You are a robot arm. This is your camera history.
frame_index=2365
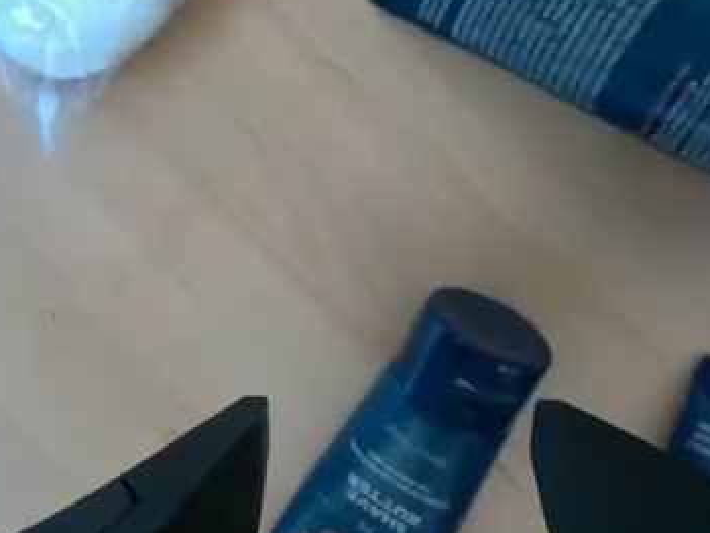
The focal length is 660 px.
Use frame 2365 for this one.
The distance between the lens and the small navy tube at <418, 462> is 13.9 cm.
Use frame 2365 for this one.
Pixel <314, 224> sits 16.1 cm from the camera.
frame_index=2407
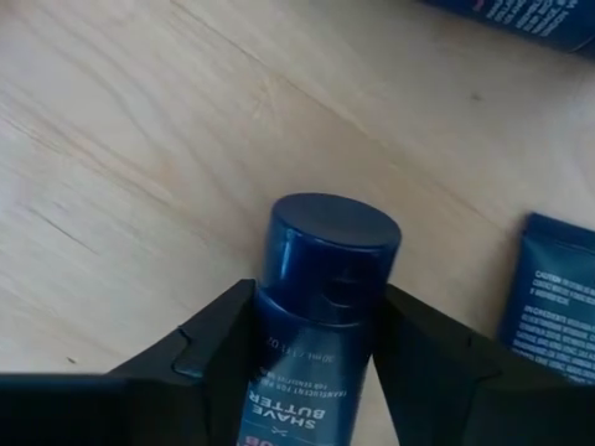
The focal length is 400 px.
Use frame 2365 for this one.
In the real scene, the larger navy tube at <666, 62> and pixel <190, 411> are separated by 13.9 cm, point to point.
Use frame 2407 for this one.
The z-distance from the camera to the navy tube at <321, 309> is 8.3 cm.
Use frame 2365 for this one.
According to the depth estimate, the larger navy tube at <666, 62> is 11.6 cm from the camera.
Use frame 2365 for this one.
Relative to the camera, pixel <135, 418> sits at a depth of 18.3 cm.
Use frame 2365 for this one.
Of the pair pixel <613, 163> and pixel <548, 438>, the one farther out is pixel <613, 163>.
